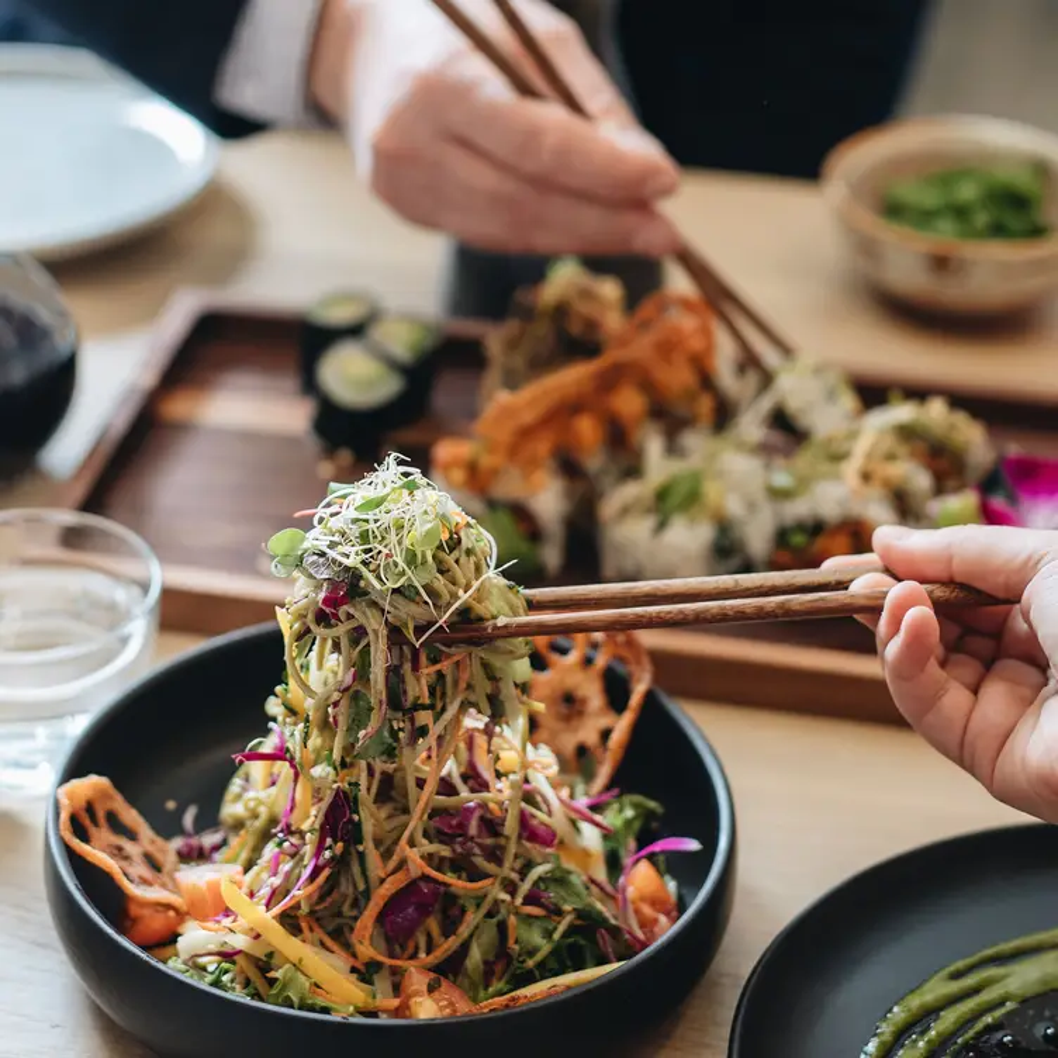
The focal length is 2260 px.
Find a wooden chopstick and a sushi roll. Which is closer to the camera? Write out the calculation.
Wooden chopstick: pixel (705, 614), depth ≈ 55.8 cm
Sushi roll: pixel (356, 398), depth ≈ 83.4 cm
Depths: 55.8 < 83.4
Answer: wooden chopstick
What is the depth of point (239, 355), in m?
0.906
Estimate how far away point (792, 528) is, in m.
0.759
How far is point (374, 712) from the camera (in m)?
0.556
